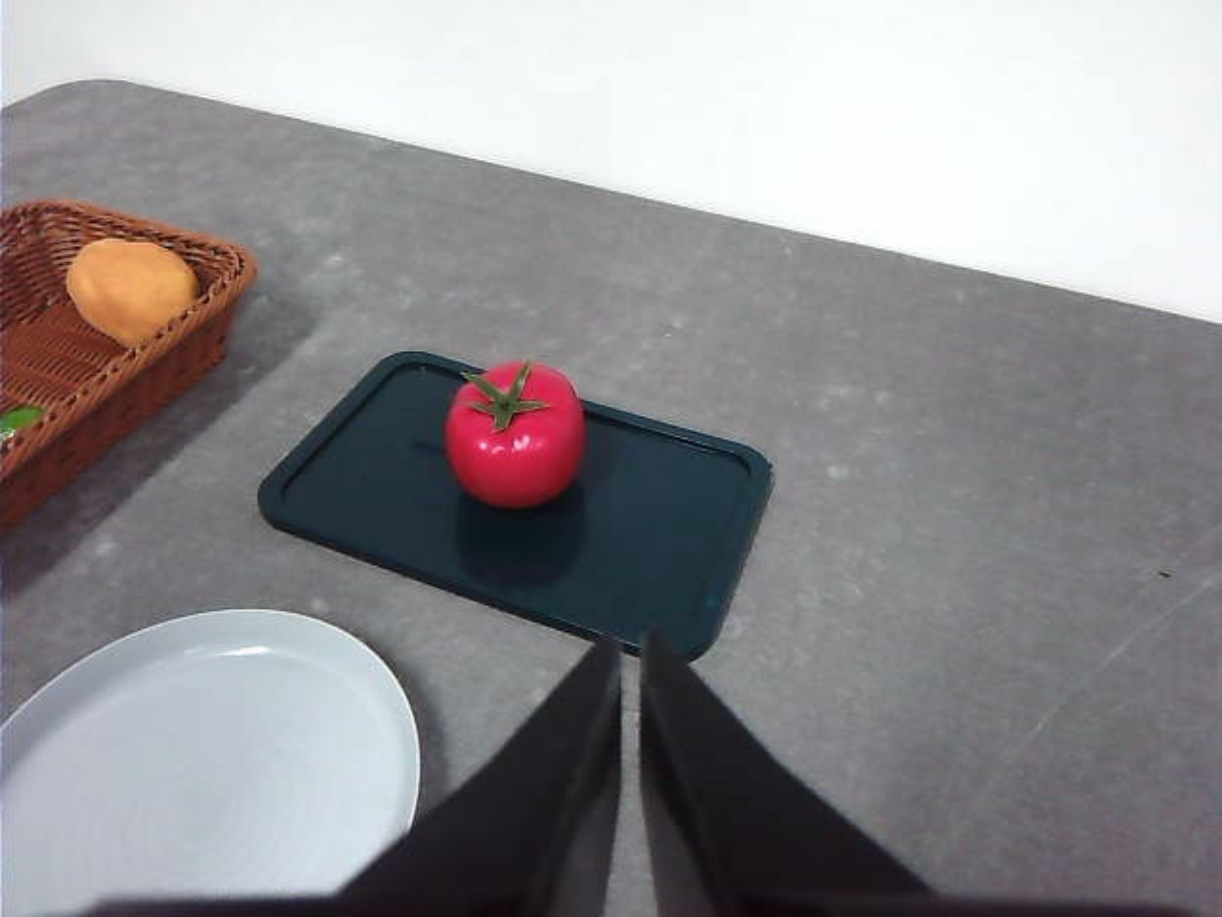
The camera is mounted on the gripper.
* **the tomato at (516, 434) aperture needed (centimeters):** 7.5
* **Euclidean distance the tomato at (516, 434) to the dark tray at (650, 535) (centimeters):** 9.6
